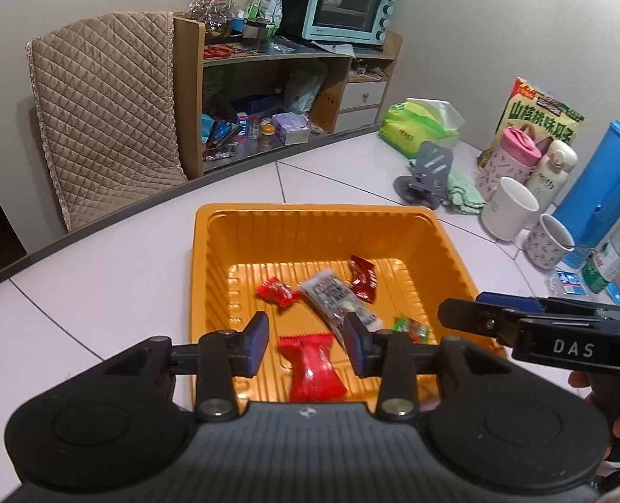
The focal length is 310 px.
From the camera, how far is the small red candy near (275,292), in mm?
305
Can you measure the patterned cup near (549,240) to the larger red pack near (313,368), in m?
0.434
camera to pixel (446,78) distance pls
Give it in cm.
102.4
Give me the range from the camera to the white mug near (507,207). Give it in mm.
419
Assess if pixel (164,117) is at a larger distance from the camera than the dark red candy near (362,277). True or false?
true
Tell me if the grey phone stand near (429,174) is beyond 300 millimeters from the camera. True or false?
true
